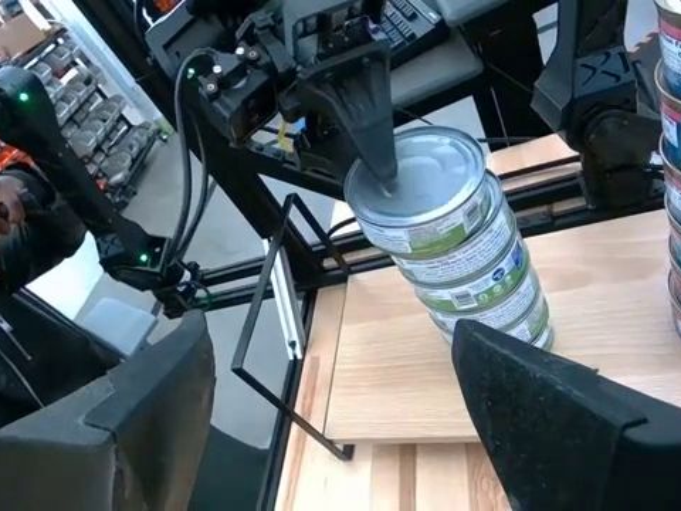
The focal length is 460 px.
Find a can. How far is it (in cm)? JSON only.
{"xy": [420, 213], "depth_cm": 26.1}
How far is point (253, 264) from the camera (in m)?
0.708
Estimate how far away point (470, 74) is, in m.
0.658
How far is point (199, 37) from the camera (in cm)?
33.9
